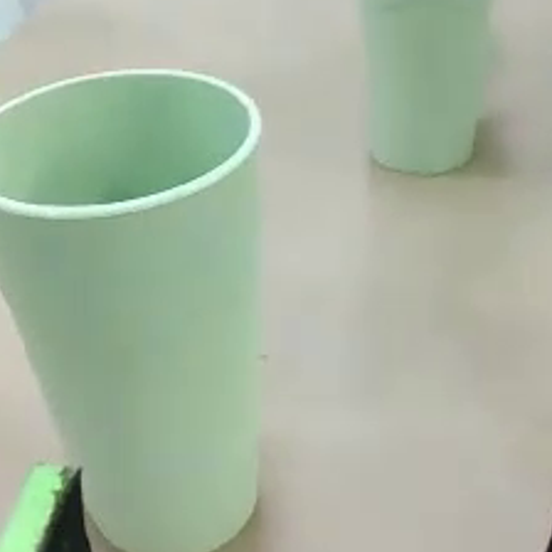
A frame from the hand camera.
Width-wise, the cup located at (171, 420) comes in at 0.073 metres.
